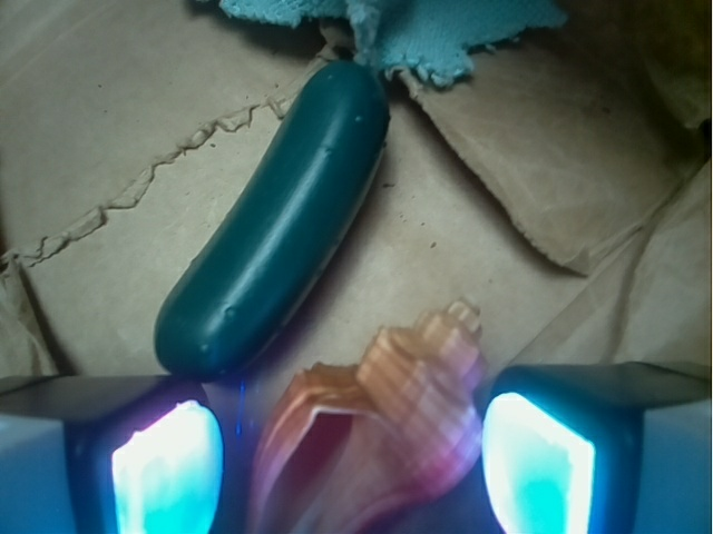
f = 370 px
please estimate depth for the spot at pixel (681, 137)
Roughly 8.6 centimetres.
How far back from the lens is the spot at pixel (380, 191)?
Roughly 9.1 centimetres.
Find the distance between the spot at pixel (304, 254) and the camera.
Roughly 6.9 centimetres.
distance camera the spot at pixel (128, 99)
Roughly 9.6 centimetres.
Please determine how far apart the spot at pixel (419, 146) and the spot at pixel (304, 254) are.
Roughly 4.7 centimetres.
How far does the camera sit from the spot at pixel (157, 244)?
Roughly 8.7 centimetres.
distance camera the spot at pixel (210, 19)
Roughly 10.1 centimetres.
